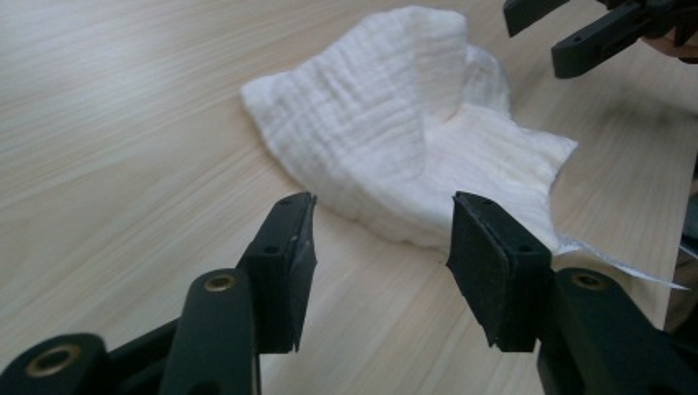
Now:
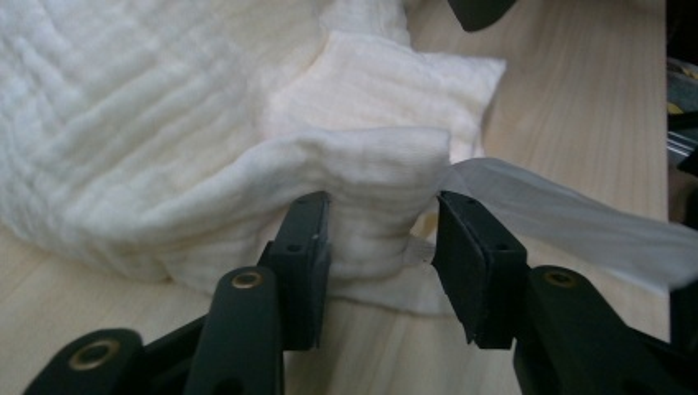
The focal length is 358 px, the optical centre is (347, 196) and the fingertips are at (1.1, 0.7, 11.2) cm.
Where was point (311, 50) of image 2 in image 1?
[452, 110]
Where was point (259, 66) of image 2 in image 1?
[423, 112]
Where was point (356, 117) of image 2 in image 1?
[475, 156]
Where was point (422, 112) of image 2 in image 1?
[518, 160]
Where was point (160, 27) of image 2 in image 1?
[397, 81]
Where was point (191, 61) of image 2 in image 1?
[408, 100]
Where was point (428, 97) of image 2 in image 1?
[524, 152]
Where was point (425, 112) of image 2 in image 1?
[520, 160]
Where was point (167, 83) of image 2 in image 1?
[397, 108]
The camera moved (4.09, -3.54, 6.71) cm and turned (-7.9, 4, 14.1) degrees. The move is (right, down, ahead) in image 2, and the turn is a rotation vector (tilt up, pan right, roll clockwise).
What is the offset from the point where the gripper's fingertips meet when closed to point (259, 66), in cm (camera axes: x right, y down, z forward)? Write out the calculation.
Match in image 1: (423, 112)
Lens distortion: small
Corrected for the turn = (423, 112) rotated by (7.9, -4, -14.1) degrees = (371, 46)
Parallax in x = 371 - 259 = 112 px
Pixels from centre = 371 - 347 = 24 px
Depth = (focal length * move right - pixels from centre * move ahead) / parallax = (358 * 4.09 - 24 * 6.71) / 112 = (1464.22 - 161.04) / 112 = 1303.18 / 112 = 11.6 cm
Right of the camera = (x - centre x) * depth / focal length = (259 - 347) * 11.6 / 358 = -2.9 cm
Down from the camera = (y - centre y) * depth / focal length = (66 - 196) * 11.6 / 358 = -4.2 cm
From the fingertips = (right, down, depth) - fingertips = (-2.9, -4.2, 11.6) - (1.1, 0.7, 11.2) = (-4.0, -4.9, 0.4) cm
Between the fingers? no
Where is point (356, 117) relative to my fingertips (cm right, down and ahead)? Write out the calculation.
Match in image 1: (475, 156)
Lens distortion: small
Corrected for the turn = (475, 156) rotated by (7.9, -4, -14.1) degrees = (431, 79)
Parallax in x = 431 - 356 = 75 px
Pixels from centre = 431 - 347 = 84 px
Depth = (focal length * move right - pixels from centre * move ahead) / parallax = (358 * 4.09 - 84 * 6.71) / 75 = (1464.22 - 563.64) / 75 = 900.58 / 75 = 12.0 cm
Right of the camera = (x - centre x) * depth / focal length = (356 - 347) * 12.0 / 358 = 0.3 cm
Down from the camera = (y - centre y) * depth / focal length = (117 - 196) * 12.0 / 358 = -2.6 cm
From the fingertips = (right, down, depth) - fingertips = (0.3, -2.6, 12.0) - (1.1, 0.7, 11.2) = (-0.8, -3.3, 0.8) cm
Between the fingers? no
